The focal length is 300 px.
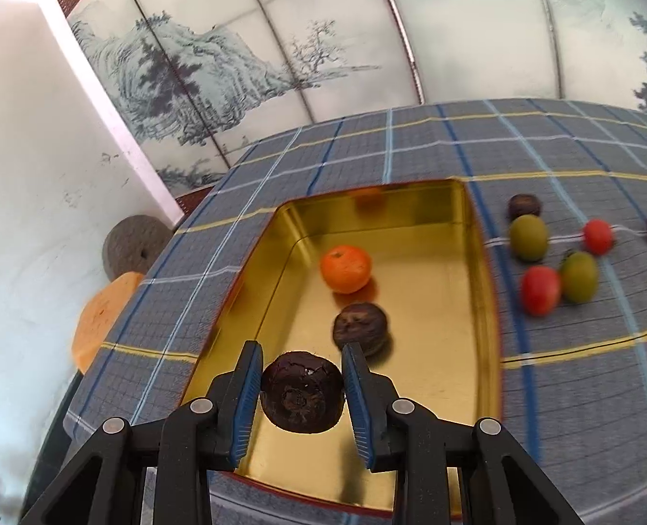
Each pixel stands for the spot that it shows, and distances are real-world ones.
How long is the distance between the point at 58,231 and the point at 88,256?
214 millimetres

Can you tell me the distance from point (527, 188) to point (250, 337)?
316mm

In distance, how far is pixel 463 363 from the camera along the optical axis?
0.169 metres

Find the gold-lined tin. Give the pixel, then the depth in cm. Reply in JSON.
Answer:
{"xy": [485, 283], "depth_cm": 16.4}

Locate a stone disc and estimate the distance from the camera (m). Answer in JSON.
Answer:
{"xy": [132, 247], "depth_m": 1.317}

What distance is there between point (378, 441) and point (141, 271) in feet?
5.273

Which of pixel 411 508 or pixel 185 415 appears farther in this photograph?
pixel 185 415

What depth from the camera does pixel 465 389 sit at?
156mm

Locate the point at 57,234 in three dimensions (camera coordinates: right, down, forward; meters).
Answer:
(-1.258, -0.151, 0.989)

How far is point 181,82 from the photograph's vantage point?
1.050m

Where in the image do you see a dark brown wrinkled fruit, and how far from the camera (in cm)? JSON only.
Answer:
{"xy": [301, 392], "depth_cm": 10.0}

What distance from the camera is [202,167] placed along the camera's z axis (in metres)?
1.398

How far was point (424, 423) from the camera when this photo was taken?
2.67 inches

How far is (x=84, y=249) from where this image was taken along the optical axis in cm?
113.2

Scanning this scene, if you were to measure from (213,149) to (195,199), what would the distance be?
0.380 metres

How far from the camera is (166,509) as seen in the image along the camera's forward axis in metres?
0.036

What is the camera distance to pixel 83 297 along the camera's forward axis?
1.113 metres

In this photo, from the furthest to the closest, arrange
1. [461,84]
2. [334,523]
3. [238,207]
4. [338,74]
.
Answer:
[338,74]
[461,84]
[238,207]
[334,523]

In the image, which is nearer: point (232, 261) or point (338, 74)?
point (232, 261)

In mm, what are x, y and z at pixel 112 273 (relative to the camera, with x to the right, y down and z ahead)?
(-1045, 44, 1206)
